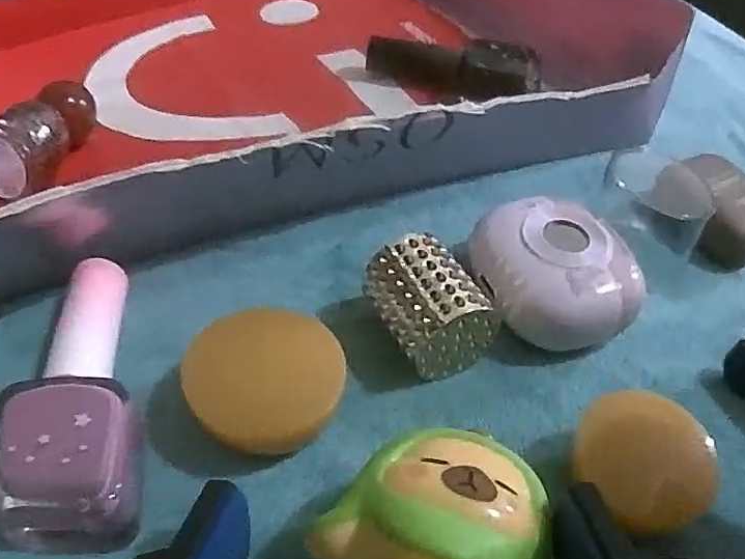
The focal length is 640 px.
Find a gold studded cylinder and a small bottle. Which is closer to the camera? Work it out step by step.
Gold studded cylinder: pixel (434, 309), depth ≈ 15.5 cm
Small bottle: pixel (20, 148), depth ≈ 17.8 cm
Depths: 15.5 < 17.8
Closer: gold studded cylinder
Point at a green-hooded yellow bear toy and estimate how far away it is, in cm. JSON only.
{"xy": [445, 522], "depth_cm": 10.4}
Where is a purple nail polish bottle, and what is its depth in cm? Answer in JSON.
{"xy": [61, 459], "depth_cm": 11.8}
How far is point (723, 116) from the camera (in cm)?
31.0
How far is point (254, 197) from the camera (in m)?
0.18
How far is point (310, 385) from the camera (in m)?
0.14
